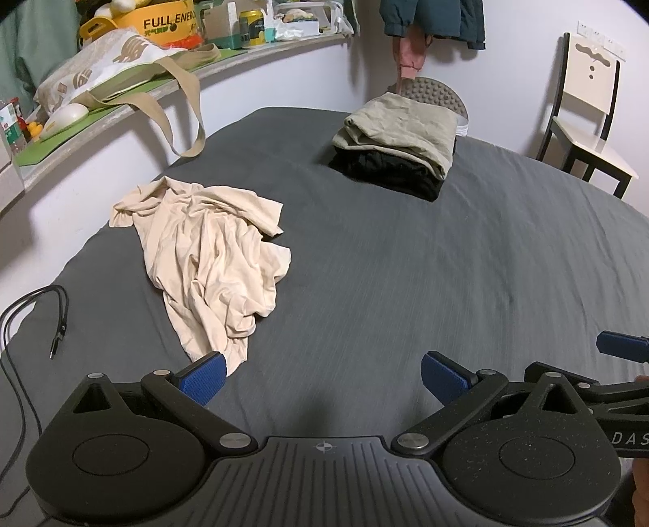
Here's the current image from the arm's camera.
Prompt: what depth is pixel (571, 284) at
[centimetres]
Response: About 29.5 cm

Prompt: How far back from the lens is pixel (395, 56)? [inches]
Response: About 43.8 in

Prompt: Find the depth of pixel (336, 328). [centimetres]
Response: About 27.4 cm

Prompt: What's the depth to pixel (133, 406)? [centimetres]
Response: About 7.9 cm

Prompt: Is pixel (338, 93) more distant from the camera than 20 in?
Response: Yes

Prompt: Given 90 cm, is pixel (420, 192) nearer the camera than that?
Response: Yes

